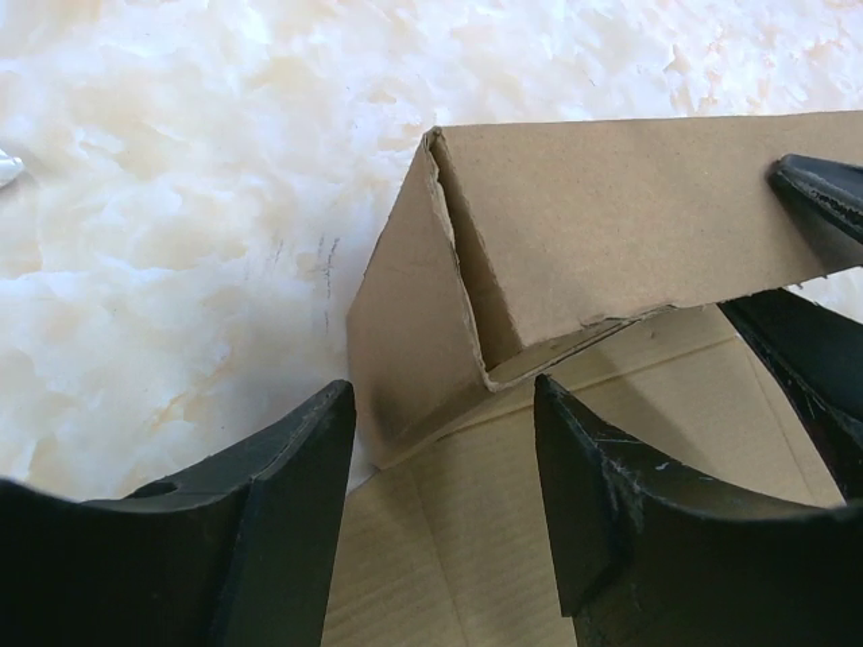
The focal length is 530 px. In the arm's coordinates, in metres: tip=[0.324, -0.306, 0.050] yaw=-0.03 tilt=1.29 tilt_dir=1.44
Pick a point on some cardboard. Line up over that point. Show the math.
Cardboard: pixel (534, 239)
Where the gripper would land: (441, 392)
Error right in the image ~ -0.001 m
Error up in the image ~ 0.017 m
Image right, in the arm's axes = (cos(yaw), sin(yaw)) = (cos(-0.03), sin(-0.03)) = (1.000, -0.030)
Image up, in the arm's axes = (-sin(yaw), cos(yaw)) = (0.030, 1.000)
Move = error right * image right + error up * image up = -0.001 * (1.000, -0.030) + 0.017 * (0.030, 1.000) = (0.000, 0.017) m
Goal = tip + move = (0.324, -0.306) + (0.000, 0.017) = (0.324, -0.289) m
Length of the move = sqrt(0.000**2 + 0.017**2) = 0.017 m
Lined up already (within 0.02 m)? 0.017 < 0.02, so yes
